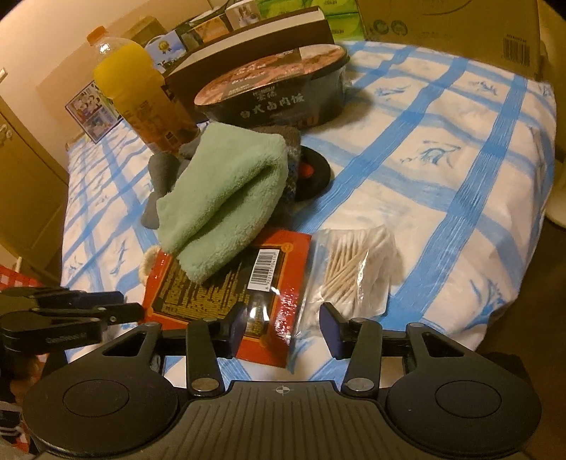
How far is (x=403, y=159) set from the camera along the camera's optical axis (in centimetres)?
23.9

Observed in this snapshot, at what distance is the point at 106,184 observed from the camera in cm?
48.1

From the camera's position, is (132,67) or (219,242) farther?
(132,67)

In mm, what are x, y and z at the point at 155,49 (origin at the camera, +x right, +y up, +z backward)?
(-471, 729, -699)

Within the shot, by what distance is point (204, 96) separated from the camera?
0.299m

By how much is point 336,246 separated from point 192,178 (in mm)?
147

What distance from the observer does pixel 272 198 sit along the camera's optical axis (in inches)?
8.12

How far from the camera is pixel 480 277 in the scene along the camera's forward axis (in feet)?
0.496

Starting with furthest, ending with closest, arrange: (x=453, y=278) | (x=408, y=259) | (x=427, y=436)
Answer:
(x=408, y=259)
(x=453, y=278)
(x=427, y=436)

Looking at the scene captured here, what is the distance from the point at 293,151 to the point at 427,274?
0.544 feet

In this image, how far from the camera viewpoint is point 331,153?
280 mm

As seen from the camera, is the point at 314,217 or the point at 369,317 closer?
the point at 369,317

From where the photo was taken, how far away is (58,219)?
1.442 metres

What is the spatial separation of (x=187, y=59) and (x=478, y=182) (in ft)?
2.145

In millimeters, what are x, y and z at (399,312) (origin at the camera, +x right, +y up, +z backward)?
(80, -46, -164)

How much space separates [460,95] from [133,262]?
0.497 m

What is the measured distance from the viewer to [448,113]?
0.831 feet
